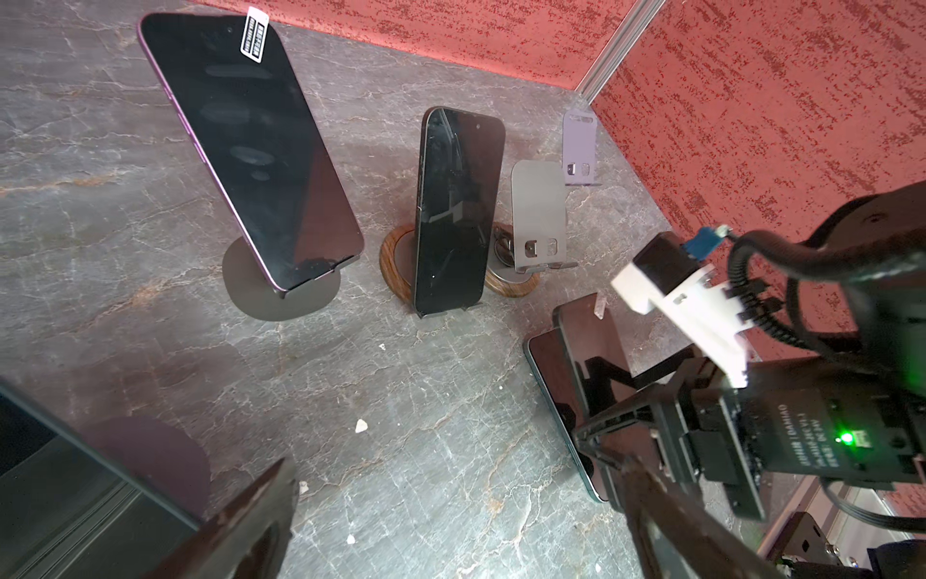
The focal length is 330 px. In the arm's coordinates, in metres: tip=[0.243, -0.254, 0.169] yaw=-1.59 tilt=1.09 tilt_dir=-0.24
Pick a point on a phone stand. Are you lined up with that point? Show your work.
Phone stand: at (252, 294)
Going straight down, the gripper lands at: (361, 499)
Offset right in the image: about -0.101 m
Offset up in the image: about 0.125 m
Image right, in the arm's axes = (cos(yaw), sin(yaw)) = (cos(-1.59), sin(-1.59)) = (-0.019, -1.000)
Image up, in the arm's axes = (-sin(yaw), cos(yaw)) = (1.000, -0.019)
Move = offset right * image right + offset up * image up = -0.101 * (-0.019, -1.000) + 0.125 * (1.000, -0.019) = (0.127, 0.099) m
Goal = tip + move = (0.243, -0.254) + (0.127, 0.099) = (0.370, -0.155) m
Distance to move = sqrt(0.127^2 + 0.099^2) = 0.161 m
Lined up (within 0.02 m)? 0.161 >= 0.02, so no
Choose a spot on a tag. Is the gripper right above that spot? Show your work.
Tag: at (258, 20)
Going straight down, the gripper lands at: (361, 499)
Offset right in the image: about -0.117 m
Offset up in the image: about 0.222 m
Image right, in the arm's axes = (cos(yaw), sin(yaw)) = (cos(-1.59), sin(-1.59)) = (-0.019, -1.000)
Image up, in the arm's axes = (-sin(yaw), cos(yaw)) = (1.000, -0.019)
Move = offset right * image right + offset up * image up = -0.117 * (-0.019, -1.000) + 0.222 * (1.000, -0.019) = (0.224, 0.113) m
Goal = tip + move = (0.243, -0.254) + (0.224, 0.113) = (0.467, -0.141) m
Distance to move = sqrt(0.224^2 + 0.113^2) = 0.251 m
Lined up (within 0.02 m)? 0.251 >= 0.02, so no
